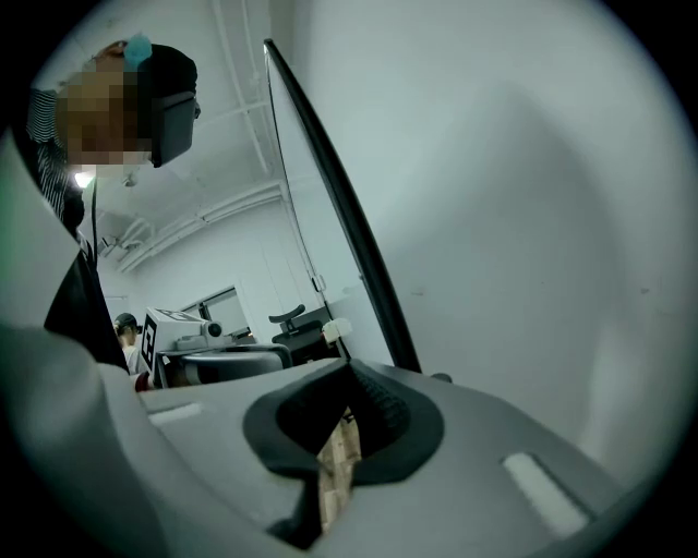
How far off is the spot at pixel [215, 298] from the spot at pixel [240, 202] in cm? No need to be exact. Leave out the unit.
156
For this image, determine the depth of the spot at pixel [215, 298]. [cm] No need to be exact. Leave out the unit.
219
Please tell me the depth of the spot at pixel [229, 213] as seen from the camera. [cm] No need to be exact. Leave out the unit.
210
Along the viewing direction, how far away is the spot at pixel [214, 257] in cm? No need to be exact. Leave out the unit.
219
